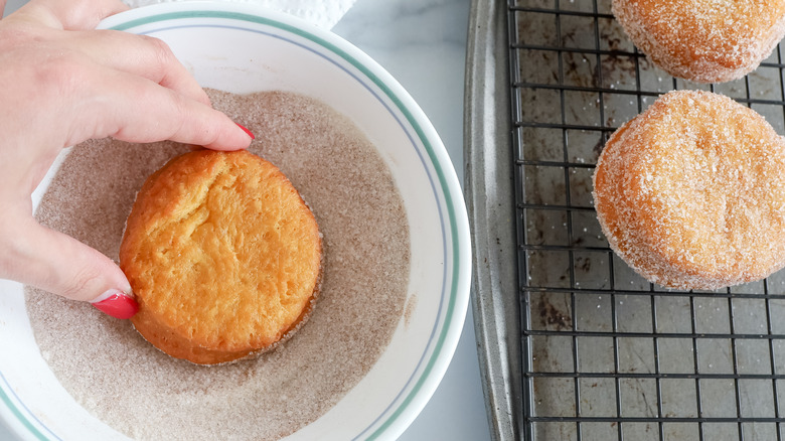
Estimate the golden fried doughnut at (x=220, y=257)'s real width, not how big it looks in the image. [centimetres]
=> ~6.9 centimetres
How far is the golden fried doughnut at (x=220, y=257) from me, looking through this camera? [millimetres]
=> ~366 millimetres
